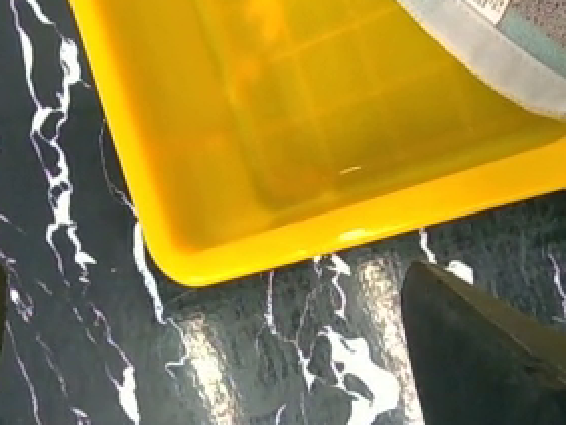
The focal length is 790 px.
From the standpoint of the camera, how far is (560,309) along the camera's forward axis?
27.7 cm

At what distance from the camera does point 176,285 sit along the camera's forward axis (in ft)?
1.16

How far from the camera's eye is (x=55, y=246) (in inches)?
15.28

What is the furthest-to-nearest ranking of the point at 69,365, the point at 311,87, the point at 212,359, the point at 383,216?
the point at 69,365
the point at 212,359
the point at 311,87
the point at 383,216

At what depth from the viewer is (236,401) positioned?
0.35 meters

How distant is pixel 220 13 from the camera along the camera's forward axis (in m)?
0.31

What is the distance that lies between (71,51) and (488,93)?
193 millimetres

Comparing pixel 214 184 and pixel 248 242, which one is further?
pixel 214 184

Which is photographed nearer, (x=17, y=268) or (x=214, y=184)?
(x=214, y=184)

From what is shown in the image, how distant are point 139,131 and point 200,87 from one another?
1.60 inches

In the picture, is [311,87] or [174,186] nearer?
[174,186]

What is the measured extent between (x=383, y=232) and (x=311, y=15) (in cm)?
10.3

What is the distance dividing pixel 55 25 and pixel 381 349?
209 mm

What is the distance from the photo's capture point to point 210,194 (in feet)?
0.96

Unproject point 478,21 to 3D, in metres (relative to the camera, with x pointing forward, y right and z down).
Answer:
(0.260, 0.063, -0.062)

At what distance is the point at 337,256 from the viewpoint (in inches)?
12.35

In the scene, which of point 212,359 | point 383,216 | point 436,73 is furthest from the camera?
point 212,359

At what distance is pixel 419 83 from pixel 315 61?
42 mm

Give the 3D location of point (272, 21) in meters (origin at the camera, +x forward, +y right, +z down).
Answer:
(0.304, -0.004, -0.074)

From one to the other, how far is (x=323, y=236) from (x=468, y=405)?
0.13 m

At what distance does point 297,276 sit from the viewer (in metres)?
0.32

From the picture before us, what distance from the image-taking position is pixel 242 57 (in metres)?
0.31

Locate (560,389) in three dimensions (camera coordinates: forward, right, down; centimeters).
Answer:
(9.0, 3.0, 1.9)
